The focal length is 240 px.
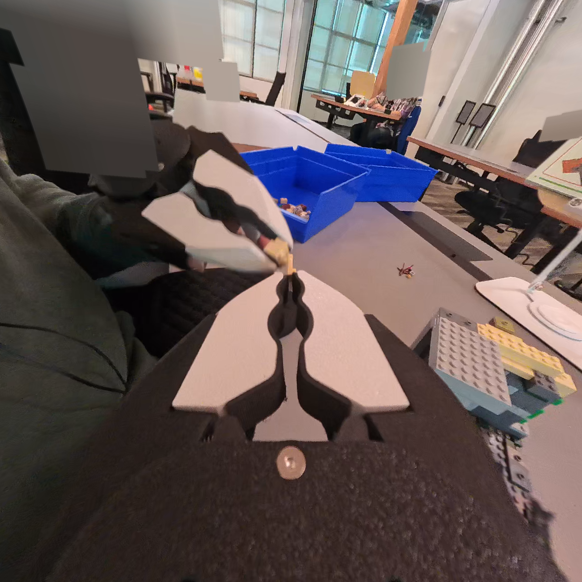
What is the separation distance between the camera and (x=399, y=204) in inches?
30.17

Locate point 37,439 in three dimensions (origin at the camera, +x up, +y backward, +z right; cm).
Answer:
(-7.6, -12.4, -12.9)

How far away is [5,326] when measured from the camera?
0.443ft

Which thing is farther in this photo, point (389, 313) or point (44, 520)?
point (389, 313)

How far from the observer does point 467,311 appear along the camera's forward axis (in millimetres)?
401

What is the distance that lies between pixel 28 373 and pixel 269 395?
0.15 meters

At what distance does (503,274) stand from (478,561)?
2.163ft

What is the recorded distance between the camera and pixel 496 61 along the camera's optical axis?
3910 millimetres

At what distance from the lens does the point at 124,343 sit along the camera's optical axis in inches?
8.00

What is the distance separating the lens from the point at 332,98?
3.32m

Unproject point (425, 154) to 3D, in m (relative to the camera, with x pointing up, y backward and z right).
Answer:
(1.153, -2.066, 1.140)

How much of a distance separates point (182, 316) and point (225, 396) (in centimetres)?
22.2

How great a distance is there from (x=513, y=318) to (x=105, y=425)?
0.55m

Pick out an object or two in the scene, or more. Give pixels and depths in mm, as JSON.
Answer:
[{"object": "thin tan plate", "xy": [290, 264], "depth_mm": 150}, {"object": "tan build", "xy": [277, 250], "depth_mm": 145}]

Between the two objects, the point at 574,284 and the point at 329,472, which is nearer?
the point at 329,472

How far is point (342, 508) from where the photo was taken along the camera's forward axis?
44mm

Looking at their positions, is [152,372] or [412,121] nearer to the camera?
[152,372]

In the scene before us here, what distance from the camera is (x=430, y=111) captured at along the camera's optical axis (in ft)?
14.95
